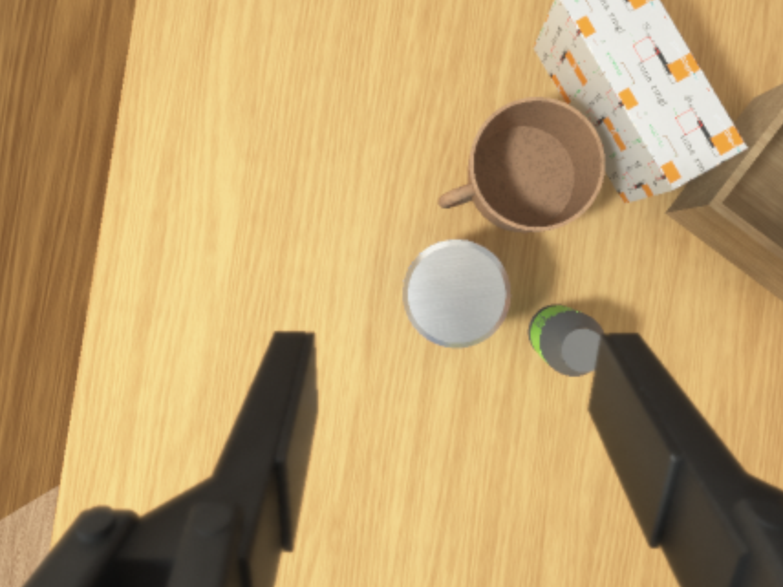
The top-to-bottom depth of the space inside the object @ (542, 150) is 8 cm.
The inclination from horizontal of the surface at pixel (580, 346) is 0 degrees.
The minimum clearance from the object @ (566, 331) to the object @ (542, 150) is 6 cm.
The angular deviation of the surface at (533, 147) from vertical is 90 degrees.
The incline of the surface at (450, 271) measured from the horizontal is 0 degrees.
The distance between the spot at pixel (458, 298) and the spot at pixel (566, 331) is 8 cm.
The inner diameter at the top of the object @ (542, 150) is 9 cm.
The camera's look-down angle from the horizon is 84 degrees.
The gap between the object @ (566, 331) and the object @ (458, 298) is 3 cm.
